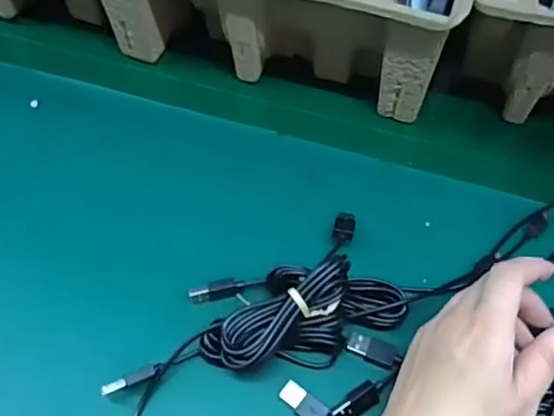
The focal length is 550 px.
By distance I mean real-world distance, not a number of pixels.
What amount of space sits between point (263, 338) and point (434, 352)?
0.326 feet

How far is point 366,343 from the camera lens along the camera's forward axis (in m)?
0.339

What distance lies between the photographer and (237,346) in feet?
1.031

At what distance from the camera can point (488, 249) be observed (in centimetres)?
37.8

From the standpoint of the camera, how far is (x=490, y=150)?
470 mm

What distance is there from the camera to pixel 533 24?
381 millimetres

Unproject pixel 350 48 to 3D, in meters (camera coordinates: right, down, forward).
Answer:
(0.061, -0.127, 0.457)

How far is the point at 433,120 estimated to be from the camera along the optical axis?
48.7 cm

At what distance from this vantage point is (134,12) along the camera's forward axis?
18.08 inches

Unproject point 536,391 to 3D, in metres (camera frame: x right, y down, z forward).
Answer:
(0.127, 0.090, 0.253)

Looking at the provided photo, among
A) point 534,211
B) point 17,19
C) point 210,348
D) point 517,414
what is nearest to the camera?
point 517,414

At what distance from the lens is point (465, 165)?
482mm

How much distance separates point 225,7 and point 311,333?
25.4cm

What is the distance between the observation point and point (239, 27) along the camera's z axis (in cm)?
44.2

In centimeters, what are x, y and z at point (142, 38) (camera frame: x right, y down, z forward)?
(-10.9, -13.9, 48.6)

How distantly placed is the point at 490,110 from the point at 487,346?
10.72 inches

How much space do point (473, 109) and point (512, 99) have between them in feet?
0.122

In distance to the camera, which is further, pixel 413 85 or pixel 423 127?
pixel 423 127

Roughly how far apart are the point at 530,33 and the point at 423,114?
0.118 metres

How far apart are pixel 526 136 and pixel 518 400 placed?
0.275 m

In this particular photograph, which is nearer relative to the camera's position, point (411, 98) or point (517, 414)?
point (517, 414)

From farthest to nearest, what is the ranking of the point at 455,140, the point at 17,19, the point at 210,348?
the point at 17,19 → the point at 455,140 → the point at 210,348

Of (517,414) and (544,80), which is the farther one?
(544,80)
